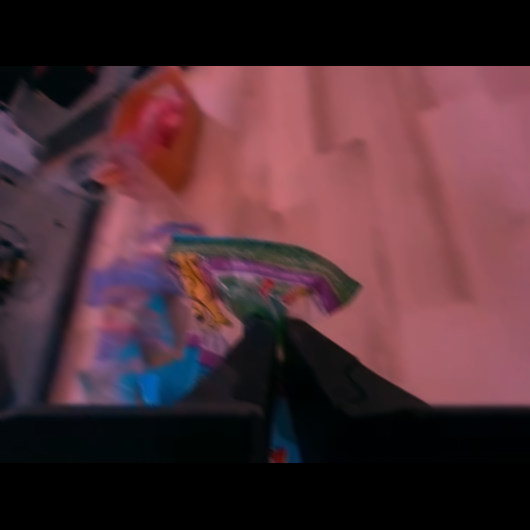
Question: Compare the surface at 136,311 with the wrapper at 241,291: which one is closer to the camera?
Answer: The wrapper at 241,291.

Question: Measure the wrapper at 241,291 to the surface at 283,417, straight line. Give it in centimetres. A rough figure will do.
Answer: 4 centimetres.

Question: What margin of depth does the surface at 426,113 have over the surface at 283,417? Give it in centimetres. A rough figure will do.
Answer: 18 centimetres.

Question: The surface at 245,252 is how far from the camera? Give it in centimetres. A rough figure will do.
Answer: 11 centimetres.

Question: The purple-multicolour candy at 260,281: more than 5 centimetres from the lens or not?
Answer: Yes.

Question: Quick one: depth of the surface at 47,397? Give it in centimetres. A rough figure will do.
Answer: 37 centimetres.

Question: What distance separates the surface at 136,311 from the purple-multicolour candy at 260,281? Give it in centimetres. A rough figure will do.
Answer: 25 centimetres.

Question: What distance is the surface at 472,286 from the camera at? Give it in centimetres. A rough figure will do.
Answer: 21 centimetres.

